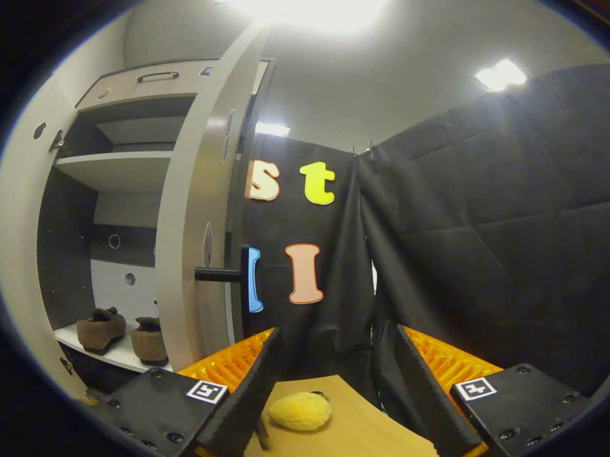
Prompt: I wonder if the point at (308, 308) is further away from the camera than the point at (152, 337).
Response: yes

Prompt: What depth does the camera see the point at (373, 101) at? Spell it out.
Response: one hundred twenty-nine centimetres

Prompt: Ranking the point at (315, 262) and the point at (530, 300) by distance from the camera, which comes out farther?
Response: the point at (315, 262)

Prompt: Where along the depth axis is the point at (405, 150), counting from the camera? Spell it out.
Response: ninety-eight centimetres

